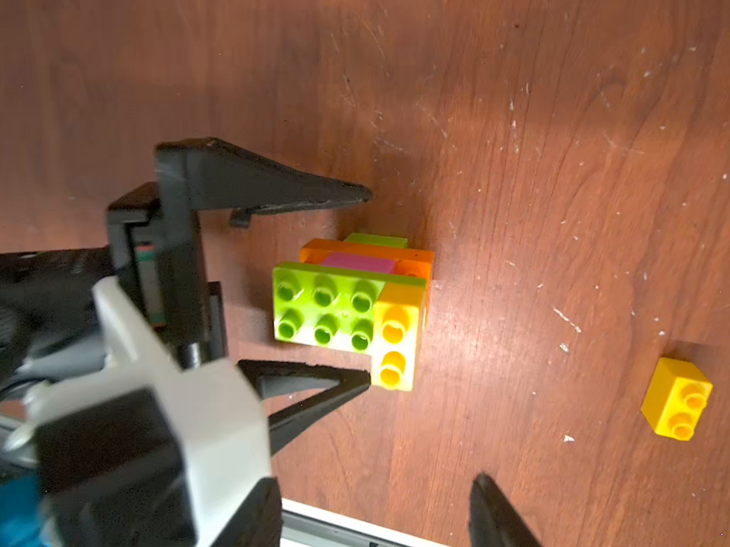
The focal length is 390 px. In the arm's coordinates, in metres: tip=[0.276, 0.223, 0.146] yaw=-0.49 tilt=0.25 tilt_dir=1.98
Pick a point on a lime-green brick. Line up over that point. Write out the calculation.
Lime-green brick: pixel (321, 297)
Where the gripper would land: (413, 359)
Error right in the picture ~ -0.042 m
Error up in the picture ~ 0.019 m
Picture right, in the arm's axes = (cos(yaw), sin(yaw)) = (cos(-0.49), sin(-0.49)) = (0.882, -0.471)
Picture up, in the arm's axes = (-sin(yaw), cos(yaw)) = (0.471, 0.882)
Move = error right * picture right + error up * picture up = -0.042 * (0.882, -0.471) + 0.019 * (0.471, 0.882) = (-0.028, 0.037) m
New position = tip + move = (0.276, 0.223) + (-0.028, 0.037) = (0.248, 0.260) m
Length of the move = sqrt((-0.028)**2 + 0.037**2) = 0.046 m
Already lined up (within 0.02 m)? 0.046 >= 0.02, so no
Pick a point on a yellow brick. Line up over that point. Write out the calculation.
Yellow brick: pixel (678, 390)
Where the gripper would land: (413, 359)
Error right in the picture ~ 0.124 m
Error up in the picture ~ -0.028 m
Picture right, in the arm's axes = (cos(yaw), sin(yaw)) = (cos(-0.49), sin(-0.49)) = (0.882, -0.471)
Picture up, in the arm's axes = (-sin(yaw), cos(yaw)) = (0.471, 0.882)
Move = error right * picture right + error up * picture up = 0.124 * (0.882, -0.471) + (-0.028) * (0.471, 0.882) = (0.096, -0.083) m
New position = tip + move = (0.276, 0.223) + (0.096, -0.083) = (0.372, 0.140) m
Length of the move = sqrt(0.096**2 + (-0.083)**2) = 0.127 m
Already lined up (within 0.02 m)? 0.127 >= 0.02, so no
